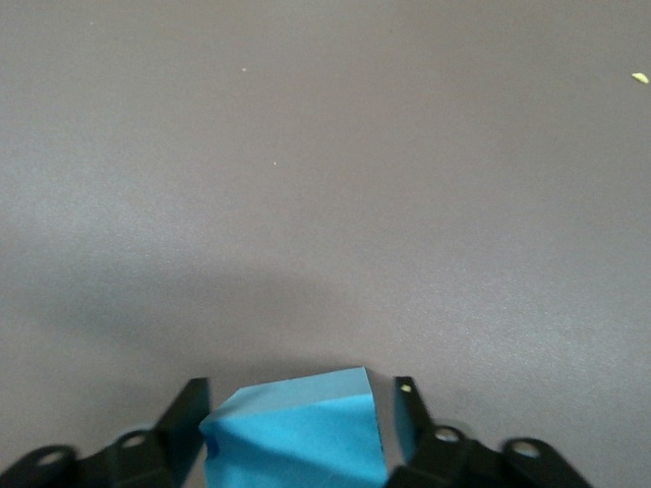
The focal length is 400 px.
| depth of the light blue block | 128 millimeters |
